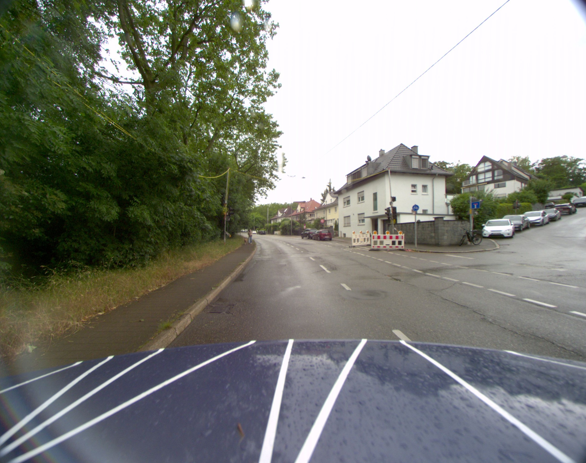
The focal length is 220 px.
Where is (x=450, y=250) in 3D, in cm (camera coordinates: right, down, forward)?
(953, 113, 1316)

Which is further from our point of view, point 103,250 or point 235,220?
point 235,220

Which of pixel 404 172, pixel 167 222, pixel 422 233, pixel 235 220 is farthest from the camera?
pixel 404 172

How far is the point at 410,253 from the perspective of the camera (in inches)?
519

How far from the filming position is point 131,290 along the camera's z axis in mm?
4076

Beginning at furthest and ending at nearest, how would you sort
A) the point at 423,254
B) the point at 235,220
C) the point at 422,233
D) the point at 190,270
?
the point at 235,220 → the point at 422,233 → the point at 423,254 → the point at 190,270

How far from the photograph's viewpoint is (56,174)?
430 cm

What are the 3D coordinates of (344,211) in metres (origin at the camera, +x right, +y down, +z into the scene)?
(8.16, -3.11, 33.98)

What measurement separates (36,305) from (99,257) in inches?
105

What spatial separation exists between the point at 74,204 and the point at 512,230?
82.4ft

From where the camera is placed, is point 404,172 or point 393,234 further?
point 404,172

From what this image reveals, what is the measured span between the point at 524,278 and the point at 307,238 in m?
27.7

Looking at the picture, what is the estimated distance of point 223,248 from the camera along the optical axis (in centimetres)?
1408

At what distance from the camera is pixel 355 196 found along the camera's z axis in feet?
101

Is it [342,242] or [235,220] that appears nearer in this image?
[235,220]

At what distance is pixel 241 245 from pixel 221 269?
12615 millimetres

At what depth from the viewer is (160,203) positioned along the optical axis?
22.1ft

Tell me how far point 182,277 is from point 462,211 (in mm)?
24839

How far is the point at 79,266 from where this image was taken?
5.49 meters

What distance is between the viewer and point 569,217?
2792 cm

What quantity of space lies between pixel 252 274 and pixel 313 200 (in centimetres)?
6924

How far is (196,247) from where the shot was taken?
37.0 ft

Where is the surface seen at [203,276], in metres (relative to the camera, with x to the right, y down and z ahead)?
(-3.12, 1.55, 7.51)
